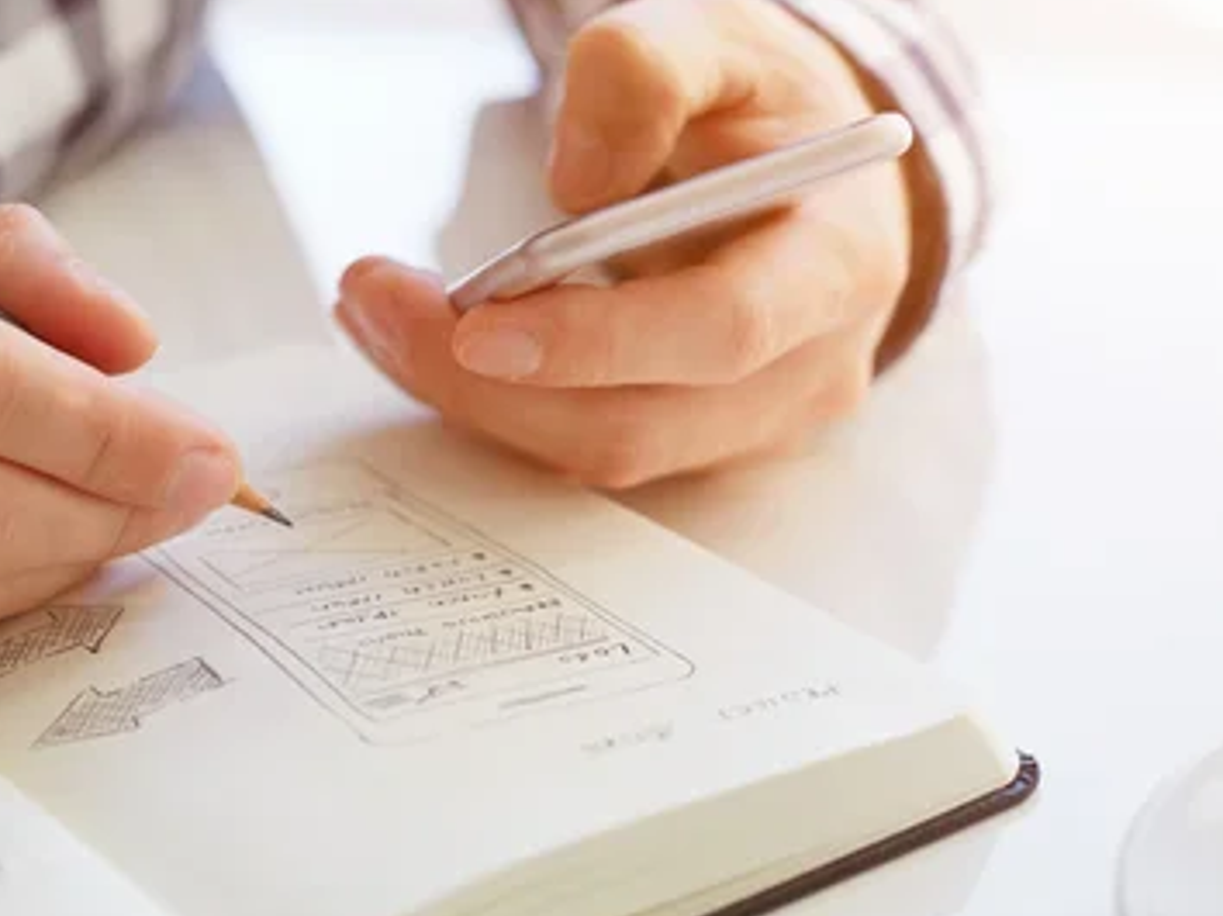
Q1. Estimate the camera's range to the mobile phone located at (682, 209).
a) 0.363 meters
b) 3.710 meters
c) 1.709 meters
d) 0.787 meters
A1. d) 0.787 meters

